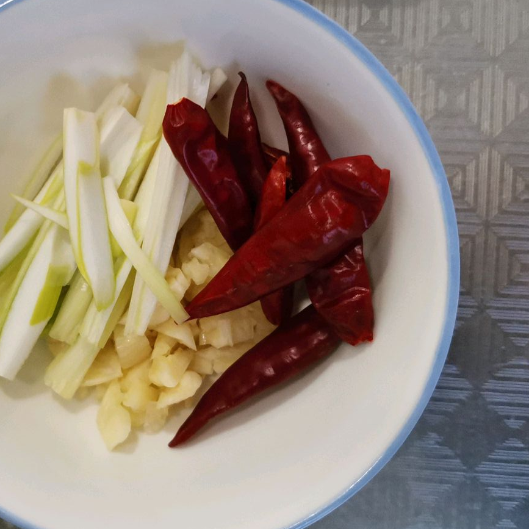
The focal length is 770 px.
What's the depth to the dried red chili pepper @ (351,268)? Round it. 0.19 metres
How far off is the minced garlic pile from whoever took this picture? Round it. 0.21 metres
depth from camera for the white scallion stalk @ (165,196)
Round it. 0.20 metres
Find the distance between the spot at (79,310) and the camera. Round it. 0.21 metres
